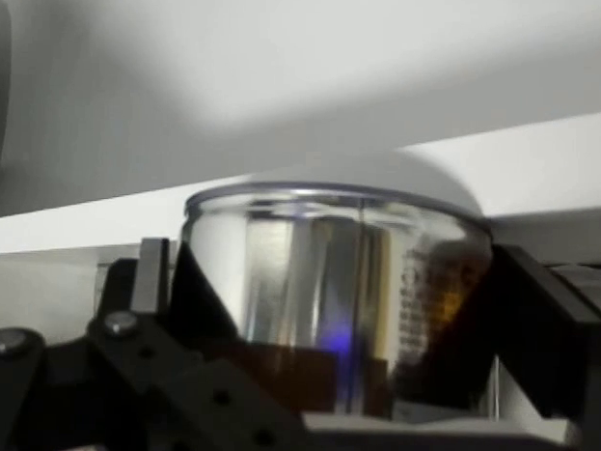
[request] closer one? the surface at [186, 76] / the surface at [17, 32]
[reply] The surface at [186, 76] is closer to the camera.
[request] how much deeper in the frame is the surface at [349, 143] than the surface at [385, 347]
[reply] 375 mm behind.
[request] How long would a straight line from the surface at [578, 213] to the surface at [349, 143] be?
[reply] It comes to 373 mm.
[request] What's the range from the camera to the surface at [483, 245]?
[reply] Depth: 156 mm.
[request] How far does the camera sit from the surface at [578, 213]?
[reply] The camera is 143 mm from the surface at [578, 213].
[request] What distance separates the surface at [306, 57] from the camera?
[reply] 547 mm from the camera.
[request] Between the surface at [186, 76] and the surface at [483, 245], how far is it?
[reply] About 535 mm.
